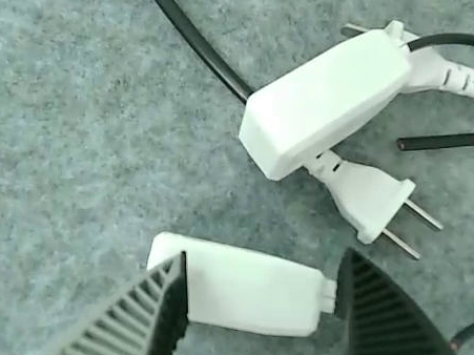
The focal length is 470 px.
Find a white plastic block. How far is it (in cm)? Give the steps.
Pixel: (244, 299)
Edges: (231, 328), (248, 249)
Size in pixels = sqrt((248 - 231)^2 + (328 - 249)^2) = 81 px
Real size: about 2.2 cm
Distance = focal length * real size / size in pixels = 470 * 2.2 / 81 = 12.8 cm
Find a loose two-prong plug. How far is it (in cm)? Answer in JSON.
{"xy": [372, 203], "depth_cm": 15.5}
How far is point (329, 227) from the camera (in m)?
0.165
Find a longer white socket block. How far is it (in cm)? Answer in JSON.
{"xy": [323, 105], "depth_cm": 13.5}
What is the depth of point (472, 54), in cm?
18.2
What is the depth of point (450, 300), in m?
0.168
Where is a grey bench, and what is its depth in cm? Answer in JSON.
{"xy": [29, 121], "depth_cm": 15.5}
